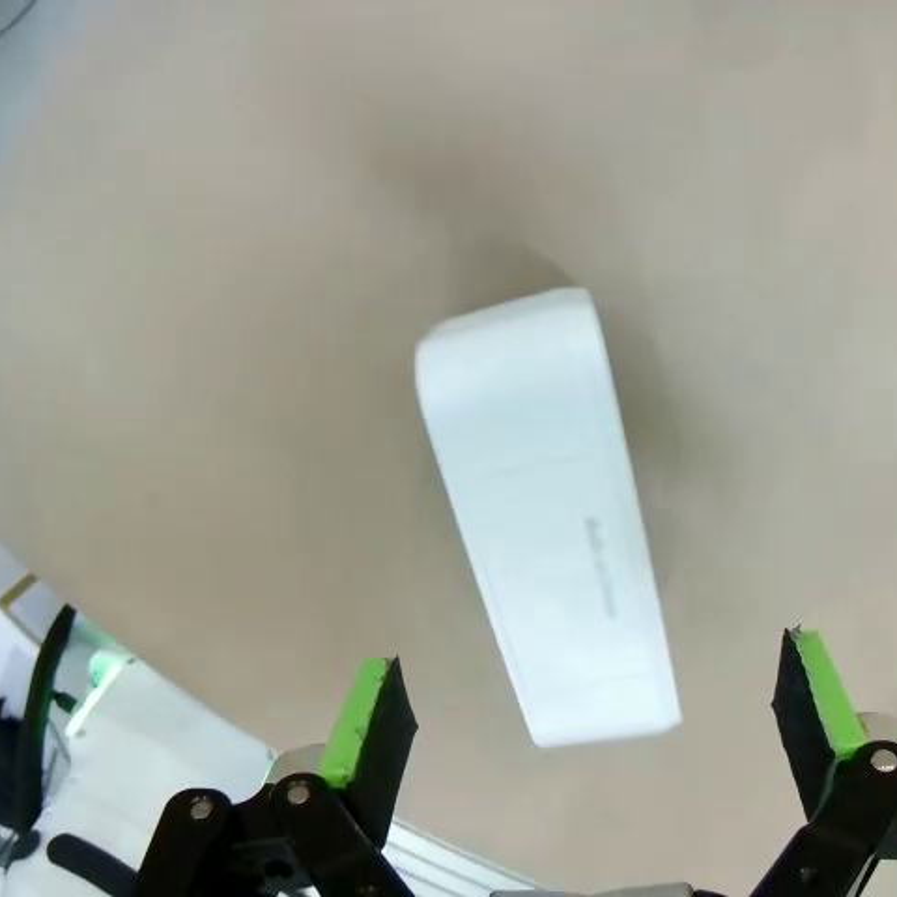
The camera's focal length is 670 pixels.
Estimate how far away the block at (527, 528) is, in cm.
17.2
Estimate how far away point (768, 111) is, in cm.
19.9
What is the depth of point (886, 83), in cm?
19.3
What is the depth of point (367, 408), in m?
0.23
